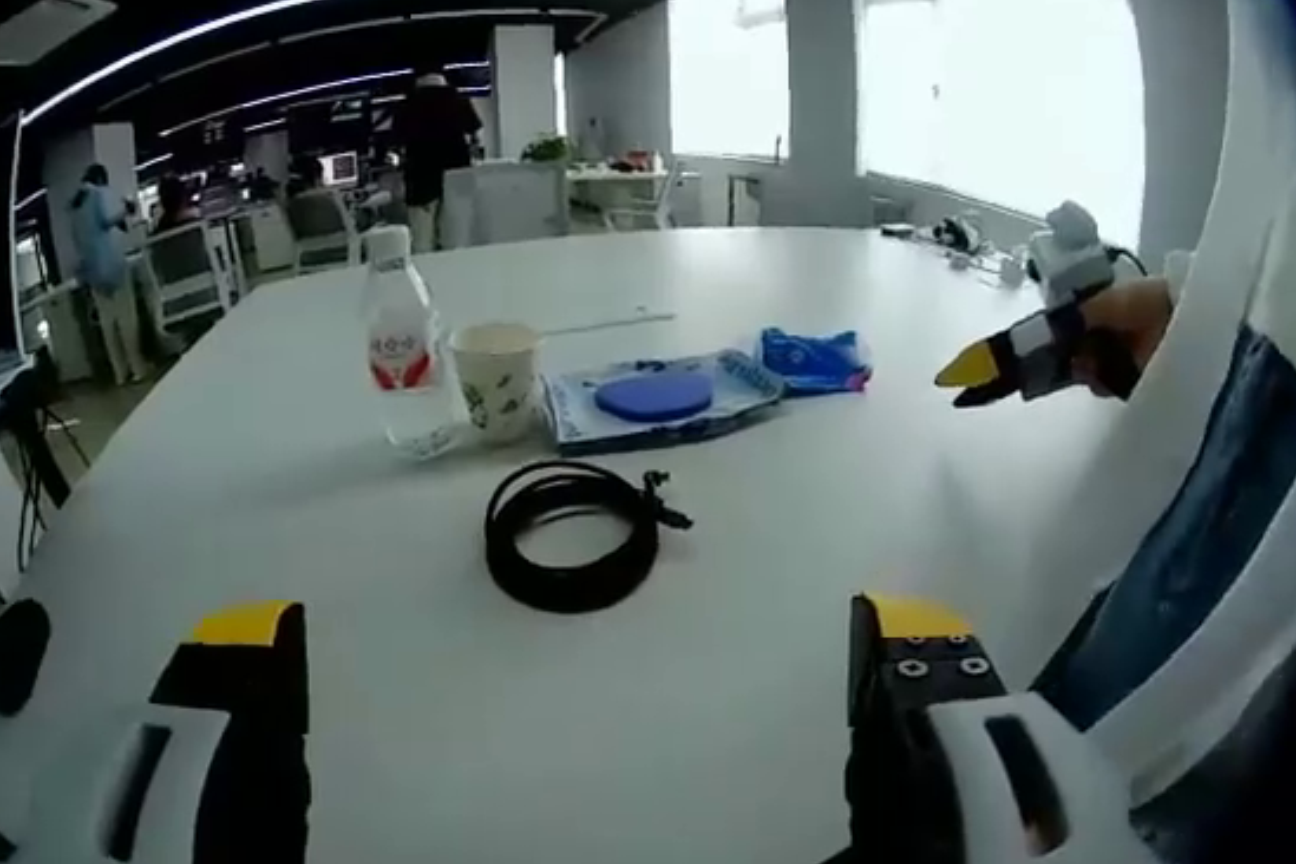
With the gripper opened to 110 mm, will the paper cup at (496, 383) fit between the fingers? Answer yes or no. Yes.
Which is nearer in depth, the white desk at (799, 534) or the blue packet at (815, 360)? The white desk.
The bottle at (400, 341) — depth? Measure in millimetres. 333 mm.
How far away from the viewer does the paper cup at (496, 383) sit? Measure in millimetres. 367 mm.
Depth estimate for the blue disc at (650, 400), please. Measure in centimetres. 42.7 cm.
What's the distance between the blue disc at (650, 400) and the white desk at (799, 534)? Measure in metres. 0.180 m.
